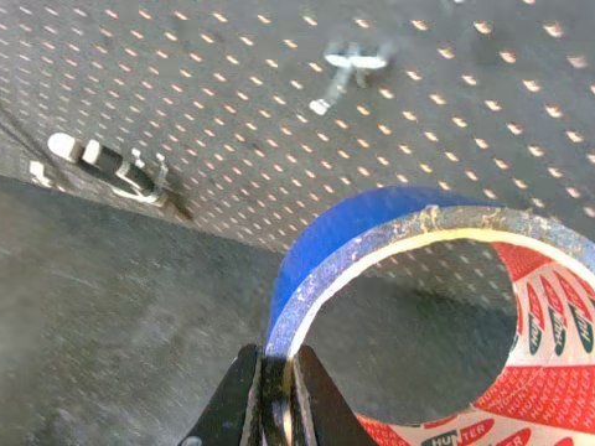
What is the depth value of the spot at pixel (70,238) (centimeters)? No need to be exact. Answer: about 47 centimetres
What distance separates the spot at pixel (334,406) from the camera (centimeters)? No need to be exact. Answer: about 7 centimetres
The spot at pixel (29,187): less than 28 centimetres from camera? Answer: no
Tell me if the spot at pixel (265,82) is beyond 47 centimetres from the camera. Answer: no
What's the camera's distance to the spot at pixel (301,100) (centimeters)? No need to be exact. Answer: about 24 centimetres
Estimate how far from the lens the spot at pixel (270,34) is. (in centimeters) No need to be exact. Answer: about 21 centimetres
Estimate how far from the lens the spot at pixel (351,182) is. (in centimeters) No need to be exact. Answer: about 29 centimetres
